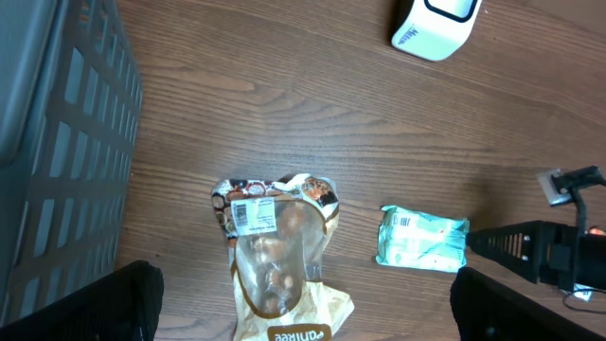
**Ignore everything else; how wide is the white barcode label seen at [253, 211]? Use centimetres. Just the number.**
4.6

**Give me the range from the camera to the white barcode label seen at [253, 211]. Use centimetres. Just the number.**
34.0

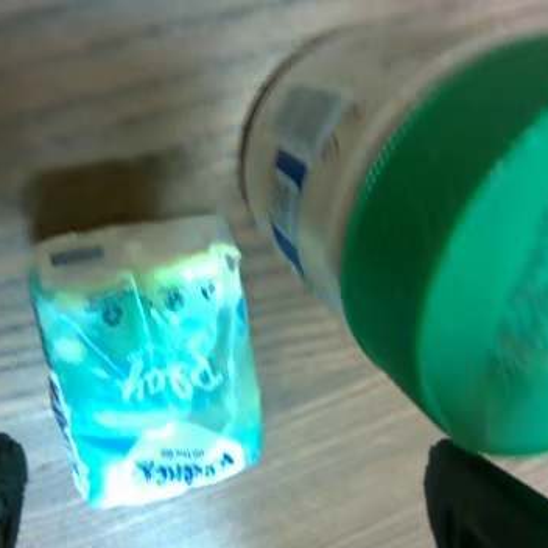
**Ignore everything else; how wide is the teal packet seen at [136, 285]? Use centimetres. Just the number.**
4.9

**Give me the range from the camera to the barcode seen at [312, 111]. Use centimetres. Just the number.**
10.4

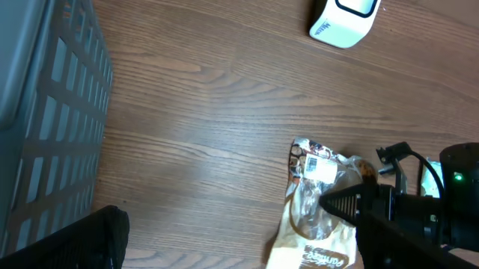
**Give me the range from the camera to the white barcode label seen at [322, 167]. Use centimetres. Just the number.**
41.6

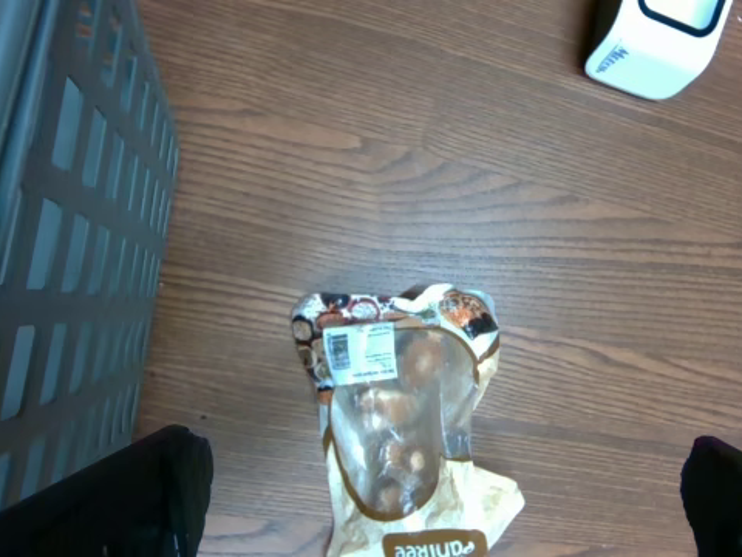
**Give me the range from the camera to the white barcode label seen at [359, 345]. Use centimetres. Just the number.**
34.0

